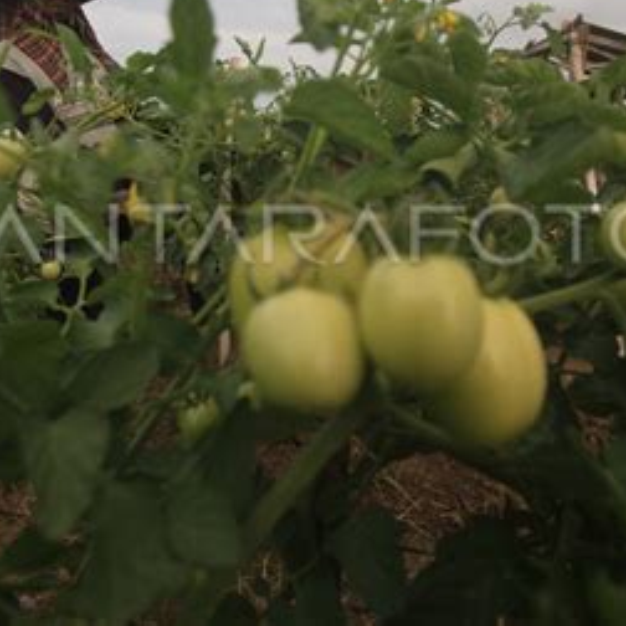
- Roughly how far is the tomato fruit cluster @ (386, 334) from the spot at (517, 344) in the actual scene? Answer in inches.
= 2.8
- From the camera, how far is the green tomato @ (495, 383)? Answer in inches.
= 22.3
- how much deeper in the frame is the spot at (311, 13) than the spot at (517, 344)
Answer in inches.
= 3.6
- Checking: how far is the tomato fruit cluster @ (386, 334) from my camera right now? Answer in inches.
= 21.1
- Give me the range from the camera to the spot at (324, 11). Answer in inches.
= 25.7
